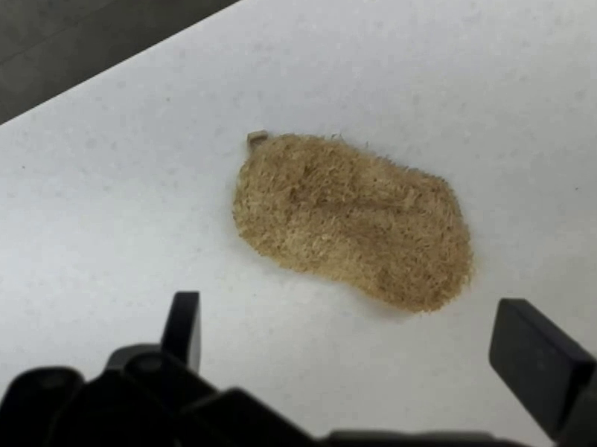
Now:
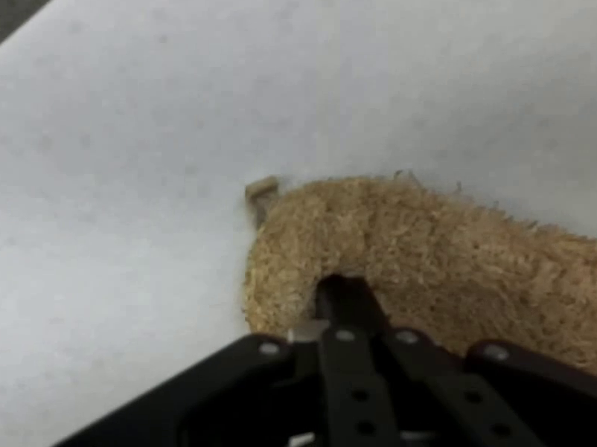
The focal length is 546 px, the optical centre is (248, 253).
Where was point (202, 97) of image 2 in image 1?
[184, 131]
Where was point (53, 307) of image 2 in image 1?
[76, 236]
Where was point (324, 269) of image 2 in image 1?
moved
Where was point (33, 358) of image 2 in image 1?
[58, 266]
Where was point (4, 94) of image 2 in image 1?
[72, 110]
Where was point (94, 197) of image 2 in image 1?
[113, 176]
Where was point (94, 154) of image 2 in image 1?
[117, 152]
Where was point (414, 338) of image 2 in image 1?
on the gripper
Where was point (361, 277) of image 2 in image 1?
moved
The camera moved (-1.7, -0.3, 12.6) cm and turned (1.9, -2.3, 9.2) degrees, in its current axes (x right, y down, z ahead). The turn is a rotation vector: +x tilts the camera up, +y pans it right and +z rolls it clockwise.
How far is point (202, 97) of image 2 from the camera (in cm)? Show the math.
Same point in image 1: (184, 131)
Lens distortion: small
Without the rotation = (184, 131) rotated by (-1.9, 2.3, -9.2) degrees = (189, 160)
Shift in y = 160 - 97 = 63 px
Pixels from centre = 160 - 253 = -93 px
Depth = (focal length * move down - pixels from centre * move ahead) / shift = (546 * (-0.3) - (-93) * 12.6) / 63 = (-163.8 - (-1171.8)) / 63 = 1008 / 63 = 16.0 cm
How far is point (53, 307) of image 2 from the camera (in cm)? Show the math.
Same point in image 1: (76, 236)
Lens distortion: small
Without the rotation = (76, 236) rotated by (-1.9, 2.3, -9.2) degrees = (101, 280)
Shift in x = 101 - 53 = 48 px
Pixels from centre = 101 - 248 = -147 px
Depth = (focal length * move right - pixels from centre * move ahead) / shift = (546 * (-1.7) - (-147) * 12.6) / 48 = (-928.2 - (-1852.2)) / 48 = 924 / 48 = 19.2 cm
